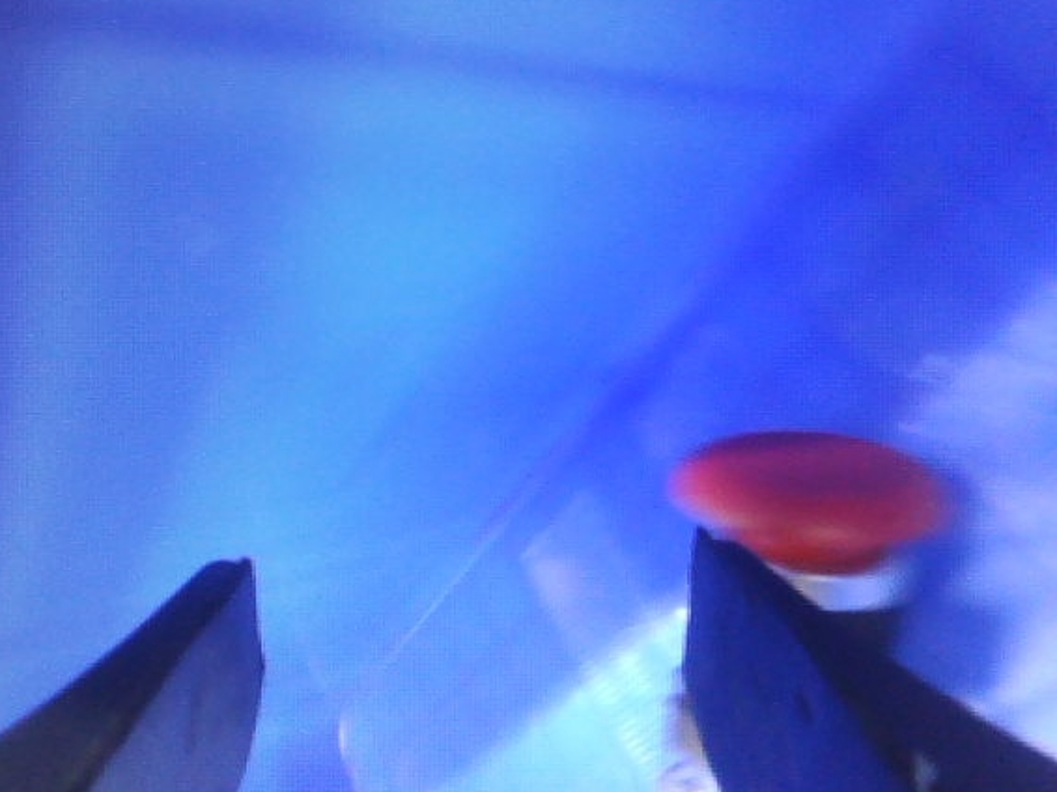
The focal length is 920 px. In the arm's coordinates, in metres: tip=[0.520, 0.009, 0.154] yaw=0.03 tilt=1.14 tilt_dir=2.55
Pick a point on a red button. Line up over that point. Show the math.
Red button: pixel (822, 503)
Going straight down, the gripper lands at: (887, 598)
Offset right in the picture ≈ 0.010 m, ignoring height (the point only appears left of the landing spot because of the viewpoint)
Offset up in the picture ≈ 0.015 m
Picture right, in the arm's axes = (cos(yaw), sin(yaw)) = (cos(0.03), sin(0.03)) = (1.000, 0.030)
Picture up, in the arm's axes = (-sin(yaw), cos(yaw)) = (-0.030, 1.000)
Move = offset right × picture right + offset up × picture up = 0.010 × (1.000, 0.030) + 0.015 × (-0.030, 1.000) = (0.010, 0.015) m
Goal = tip + move = (0.520, 0.009) + (0.010, 0.015) = (0.530, 0.024) m
Length of the move = √(0.010² + 0.015²) = 0.018 m
Lined up before moving (within 0.02 m)? 0.018 < 0.02, so yes
